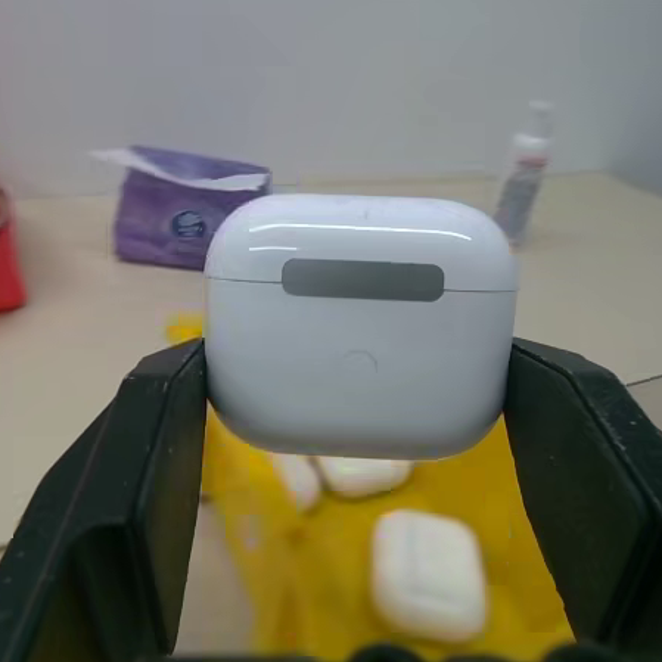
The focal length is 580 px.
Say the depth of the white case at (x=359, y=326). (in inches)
around 3.6 inches
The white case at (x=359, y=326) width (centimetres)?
around 5.0 centimetres
